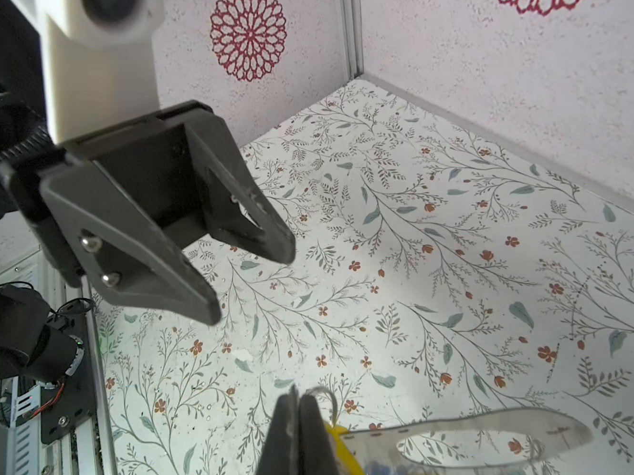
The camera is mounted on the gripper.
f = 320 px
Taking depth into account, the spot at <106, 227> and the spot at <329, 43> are 78.2 cm apart.
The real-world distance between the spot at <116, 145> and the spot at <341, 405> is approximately 33.8 cm.
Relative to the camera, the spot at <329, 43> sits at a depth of 75.8 cm.
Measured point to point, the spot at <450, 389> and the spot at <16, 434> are 56.0 cm apart.
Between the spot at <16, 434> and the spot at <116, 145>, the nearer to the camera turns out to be the spot at <116, 145>.
